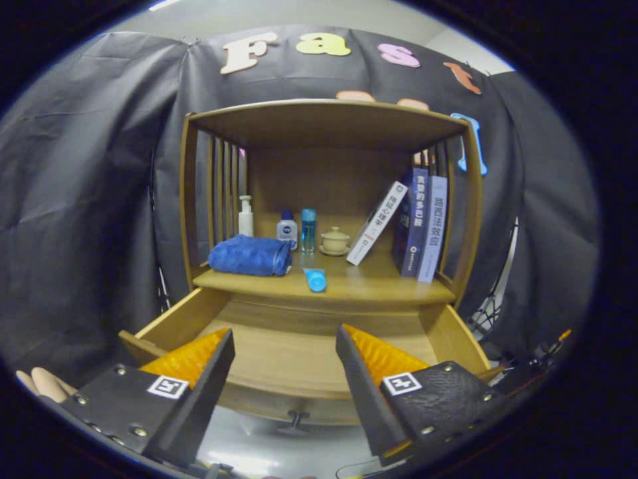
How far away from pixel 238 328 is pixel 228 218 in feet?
1.081

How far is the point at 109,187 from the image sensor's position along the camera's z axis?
0.428 meters

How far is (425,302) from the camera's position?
0.363 m

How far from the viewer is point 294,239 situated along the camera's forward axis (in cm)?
65.1

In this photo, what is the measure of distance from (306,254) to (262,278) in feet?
0.741

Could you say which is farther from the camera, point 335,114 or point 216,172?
point 216,172

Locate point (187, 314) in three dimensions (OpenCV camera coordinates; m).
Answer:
(-0.243, 0.162, 0.332)

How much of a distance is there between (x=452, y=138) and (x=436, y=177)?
131mm

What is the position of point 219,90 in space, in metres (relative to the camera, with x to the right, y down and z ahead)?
(-0.385, -0.744, 0.643)

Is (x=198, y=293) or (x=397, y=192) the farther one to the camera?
(x=397, y=192)

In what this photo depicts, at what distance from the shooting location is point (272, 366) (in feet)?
1.004

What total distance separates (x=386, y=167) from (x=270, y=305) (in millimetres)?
591

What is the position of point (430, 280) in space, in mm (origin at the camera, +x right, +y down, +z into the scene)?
(251, 99, 432)

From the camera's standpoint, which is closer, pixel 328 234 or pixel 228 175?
pixel 228 175

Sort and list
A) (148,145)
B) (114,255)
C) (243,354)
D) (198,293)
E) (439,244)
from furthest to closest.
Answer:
(148,145)
(114,255)
(439,244)
(198,293)
(243,354)

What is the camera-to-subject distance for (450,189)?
407 millimetres

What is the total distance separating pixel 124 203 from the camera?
1.683ft

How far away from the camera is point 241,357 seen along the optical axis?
320 mm

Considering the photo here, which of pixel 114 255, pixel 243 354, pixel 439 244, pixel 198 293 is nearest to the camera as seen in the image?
pixel 243 354

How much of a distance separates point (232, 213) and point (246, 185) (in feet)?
0.488

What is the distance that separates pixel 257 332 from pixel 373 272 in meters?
0.302

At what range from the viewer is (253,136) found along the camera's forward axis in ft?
1.653

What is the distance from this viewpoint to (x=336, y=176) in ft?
2.200
